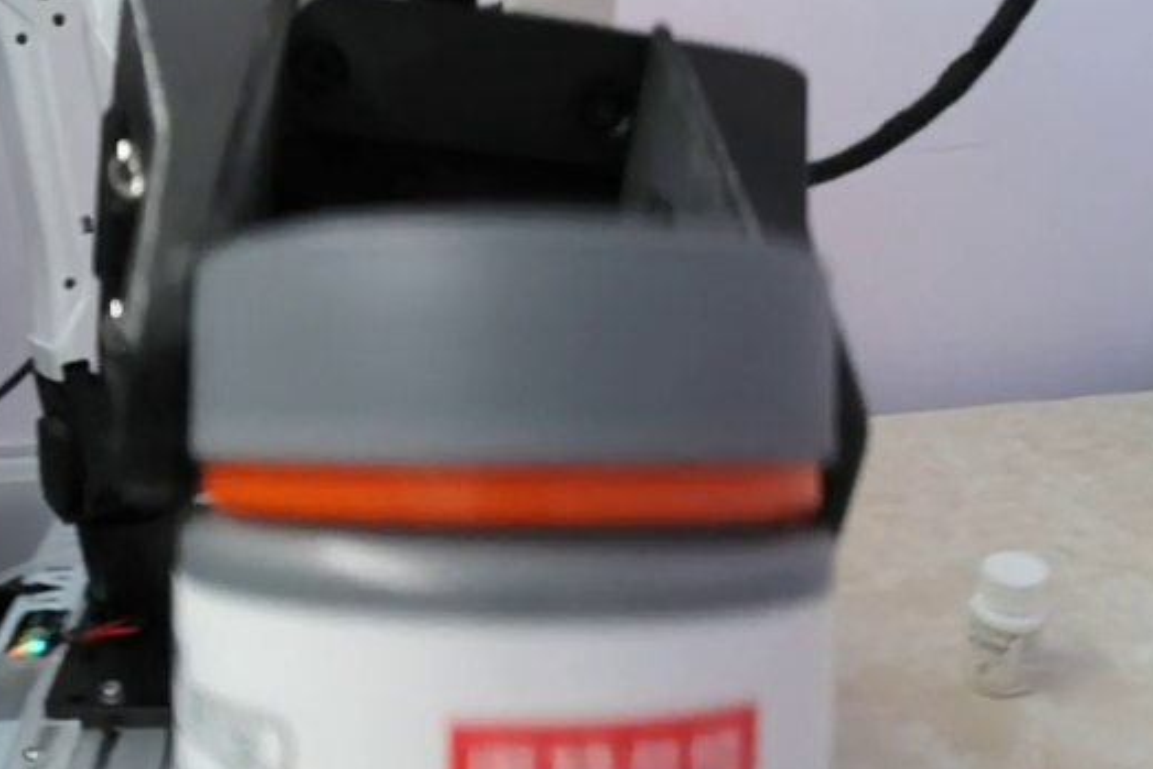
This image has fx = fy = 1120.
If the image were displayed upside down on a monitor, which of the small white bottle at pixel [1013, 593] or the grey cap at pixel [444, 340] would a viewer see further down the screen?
The grey cap
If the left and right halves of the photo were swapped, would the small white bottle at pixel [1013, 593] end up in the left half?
Yes
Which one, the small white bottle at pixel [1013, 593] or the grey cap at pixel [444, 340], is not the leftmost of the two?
The small white bottle
